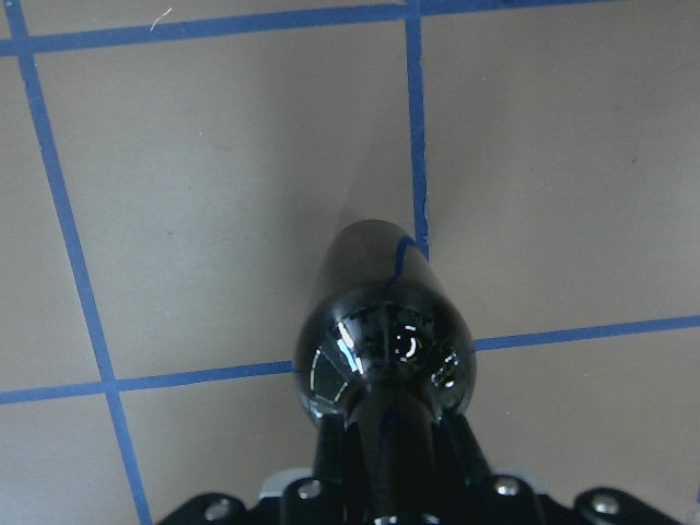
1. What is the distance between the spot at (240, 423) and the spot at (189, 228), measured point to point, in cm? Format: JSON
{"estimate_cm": 16.0}
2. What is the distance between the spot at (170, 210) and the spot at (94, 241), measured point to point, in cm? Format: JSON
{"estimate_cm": 5.7}
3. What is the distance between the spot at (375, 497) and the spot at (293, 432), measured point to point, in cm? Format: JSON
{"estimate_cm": 30.5}
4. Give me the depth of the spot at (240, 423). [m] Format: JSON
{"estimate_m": 0.397}
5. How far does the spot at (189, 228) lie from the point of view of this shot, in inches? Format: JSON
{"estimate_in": 13.7}
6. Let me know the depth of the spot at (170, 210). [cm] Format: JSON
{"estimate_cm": 34.4}
